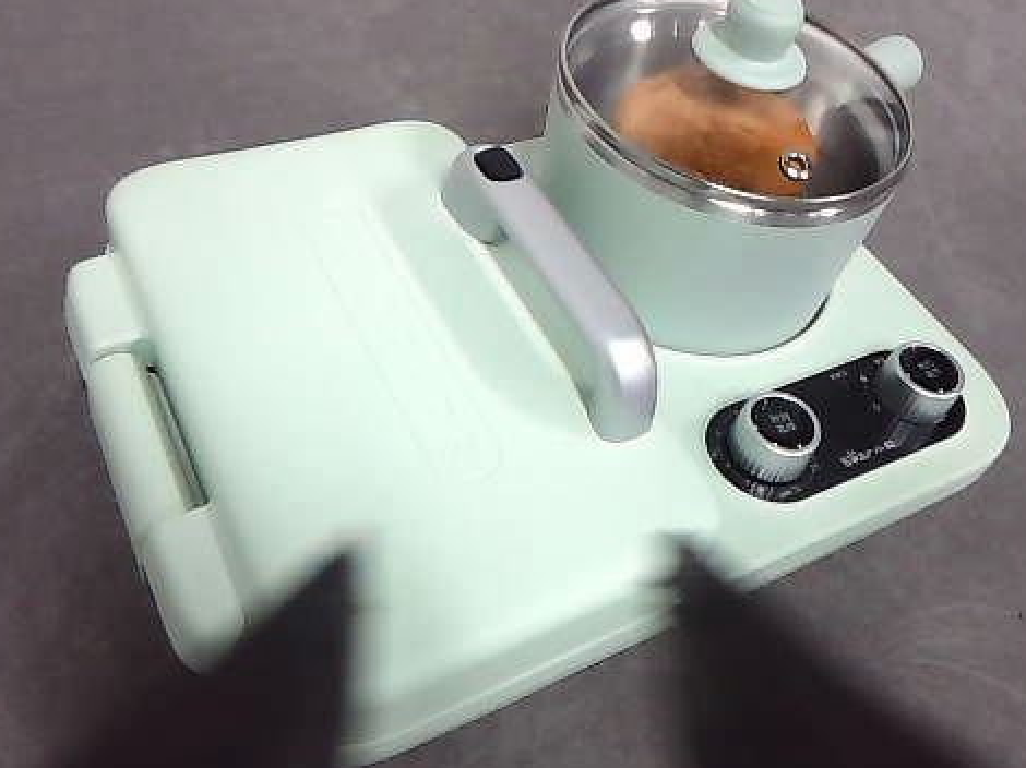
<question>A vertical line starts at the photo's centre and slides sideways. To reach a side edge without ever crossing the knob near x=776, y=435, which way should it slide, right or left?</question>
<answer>Left</answer>
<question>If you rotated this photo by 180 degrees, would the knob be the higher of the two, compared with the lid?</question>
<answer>Yes</answer>
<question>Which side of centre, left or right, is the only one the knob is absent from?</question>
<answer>Left</answer>
